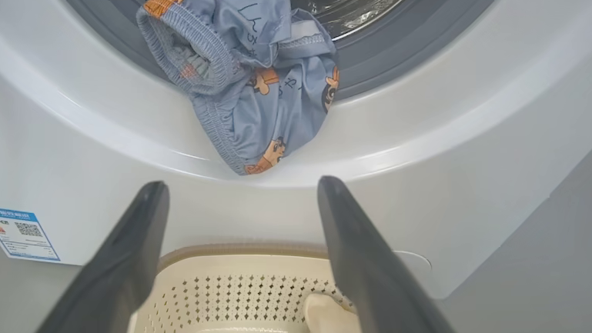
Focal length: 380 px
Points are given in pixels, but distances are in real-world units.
How long would a straight line from the spot at (473, 121) to the spot at (263, 142) be?
=> 171mm
what depth is the spot at (473, 121) at
=> 320mm
What's the depth to the spot at (225, 190)?
=> 362mm
Estimate depth: the spot at (453, 127).
=> 326mm
What's the distance from my viewpoint to the spot at (263, 142)?
=> 296mm
